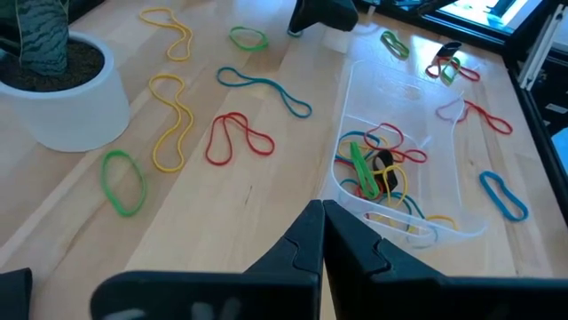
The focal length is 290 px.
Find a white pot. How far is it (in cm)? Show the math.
Location: (75, 118)
Endpoints: (29, 130), (115, 69)
Apparent size = sqrt((115 - 29)^2 + (130 - 69)^2) = 105 px
Real size ≈ 9.5 cm
Distance = focal length * real size / apparent size = 290 * 9.5 / 105 = 26.2 cm
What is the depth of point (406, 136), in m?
0.397
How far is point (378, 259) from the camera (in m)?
0.063
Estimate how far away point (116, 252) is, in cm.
24.1
